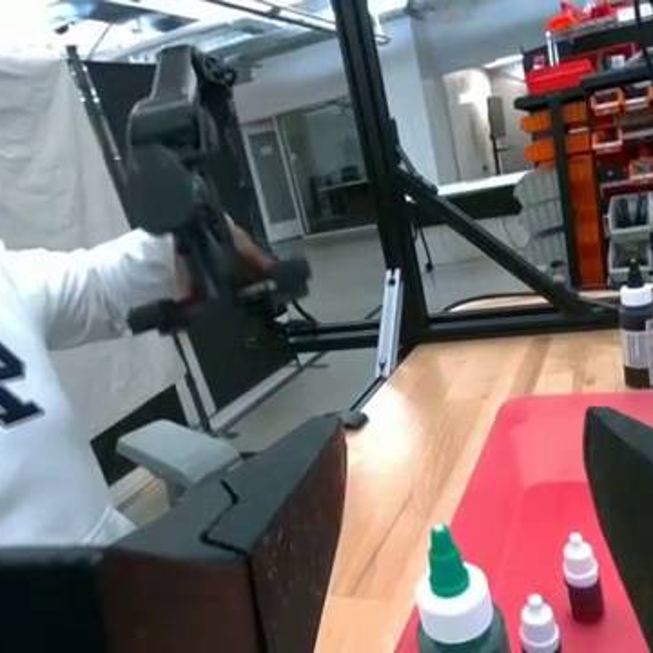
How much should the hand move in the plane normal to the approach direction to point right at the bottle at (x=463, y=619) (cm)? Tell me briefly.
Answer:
You'd move 0.9 cm to the right and 12.9 cm down.
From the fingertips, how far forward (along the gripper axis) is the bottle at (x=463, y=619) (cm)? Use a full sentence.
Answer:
The gripper's remaining advance to be level with the bottle at (x=463, y=619) is 7.7 cm.
